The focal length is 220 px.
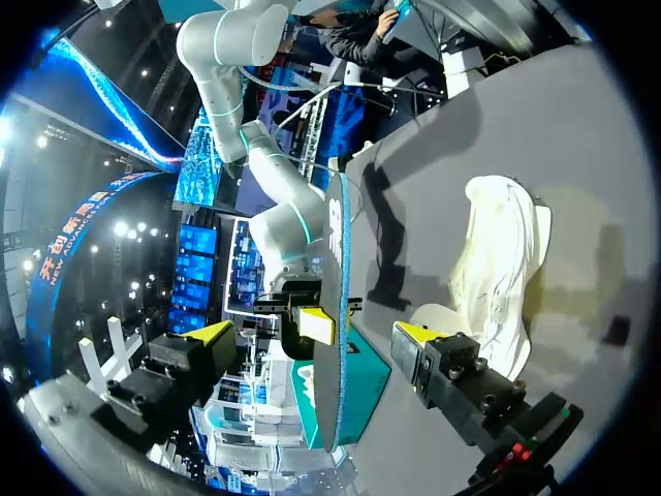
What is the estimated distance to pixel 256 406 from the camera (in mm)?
4148

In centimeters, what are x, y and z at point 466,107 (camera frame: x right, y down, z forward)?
(27.7, -27.0, 29.0)

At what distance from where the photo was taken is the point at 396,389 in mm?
380

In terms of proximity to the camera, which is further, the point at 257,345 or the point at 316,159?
the point at 257,345

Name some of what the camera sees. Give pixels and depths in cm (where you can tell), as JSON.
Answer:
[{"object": "insole", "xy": [336, 311], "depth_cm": 15.7}, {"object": "white shoe", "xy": [503, 264]}]

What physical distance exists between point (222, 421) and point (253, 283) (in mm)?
4224

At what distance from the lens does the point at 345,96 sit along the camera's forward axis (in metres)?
2.170

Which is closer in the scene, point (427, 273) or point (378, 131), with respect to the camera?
point (427, 273)

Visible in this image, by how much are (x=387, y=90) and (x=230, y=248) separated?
5981 millimetres

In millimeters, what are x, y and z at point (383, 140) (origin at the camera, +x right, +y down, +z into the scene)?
(196, -347, 630)

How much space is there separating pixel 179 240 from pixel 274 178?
690.5cm

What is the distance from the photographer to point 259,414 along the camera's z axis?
4.056 meters

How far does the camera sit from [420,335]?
78 mm

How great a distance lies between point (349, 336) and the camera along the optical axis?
570mm

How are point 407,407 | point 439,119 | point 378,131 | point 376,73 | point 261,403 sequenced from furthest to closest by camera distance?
1. point 261,403
2. point 378,131
3. point 376,73
4. point 439,119
5. point 407,407

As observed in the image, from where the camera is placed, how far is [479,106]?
0.257 meters

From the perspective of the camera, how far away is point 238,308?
6.265 m

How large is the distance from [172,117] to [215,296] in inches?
215.64
